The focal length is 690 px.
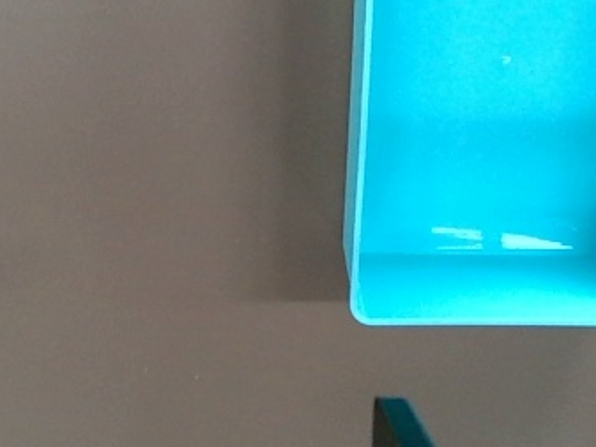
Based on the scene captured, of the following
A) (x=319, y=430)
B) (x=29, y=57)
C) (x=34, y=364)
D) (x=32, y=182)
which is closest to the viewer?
(x=29, y=57)

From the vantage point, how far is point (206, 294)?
552mm

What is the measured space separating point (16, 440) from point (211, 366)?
18.5 cm

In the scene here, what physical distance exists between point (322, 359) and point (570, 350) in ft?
0.661

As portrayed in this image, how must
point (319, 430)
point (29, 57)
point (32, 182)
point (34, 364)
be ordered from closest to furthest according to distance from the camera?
point (29, 57), point (32, 182), point (34, 364), point (319, 430)

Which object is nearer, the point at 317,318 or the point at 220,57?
the point at 220,57

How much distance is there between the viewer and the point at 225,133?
1.675 ft

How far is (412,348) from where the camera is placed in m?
0.581

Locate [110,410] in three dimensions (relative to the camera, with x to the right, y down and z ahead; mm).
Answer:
(-159, 159, 581)

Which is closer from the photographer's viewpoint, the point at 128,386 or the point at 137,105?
the point at 137,105

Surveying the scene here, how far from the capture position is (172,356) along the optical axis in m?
0.568

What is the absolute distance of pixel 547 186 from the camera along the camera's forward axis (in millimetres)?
542

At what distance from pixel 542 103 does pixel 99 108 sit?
1.078 ft

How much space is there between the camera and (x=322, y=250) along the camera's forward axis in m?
0.547

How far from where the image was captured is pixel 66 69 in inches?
19.08

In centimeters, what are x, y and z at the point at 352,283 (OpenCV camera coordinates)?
(3.4, 3.8, 45.5)

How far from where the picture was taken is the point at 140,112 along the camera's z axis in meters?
0.500

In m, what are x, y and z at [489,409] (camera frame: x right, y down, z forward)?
(0.157, 0.154, 0.605)

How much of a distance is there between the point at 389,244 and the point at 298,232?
0.239 ft

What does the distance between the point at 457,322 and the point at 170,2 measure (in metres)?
0.294

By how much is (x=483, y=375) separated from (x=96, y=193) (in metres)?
0.349

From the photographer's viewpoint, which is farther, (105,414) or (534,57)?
(105,414)

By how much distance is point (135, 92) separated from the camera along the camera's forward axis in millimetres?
495
